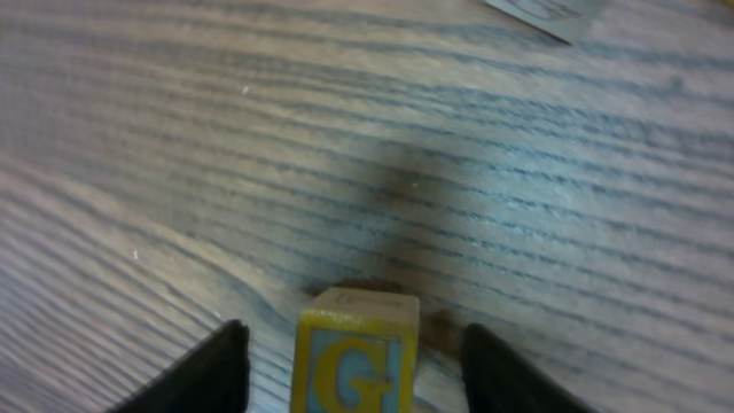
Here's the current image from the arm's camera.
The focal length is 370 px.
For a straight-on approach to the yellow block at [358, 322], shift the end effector 1 mm to the left and 9 mm up.
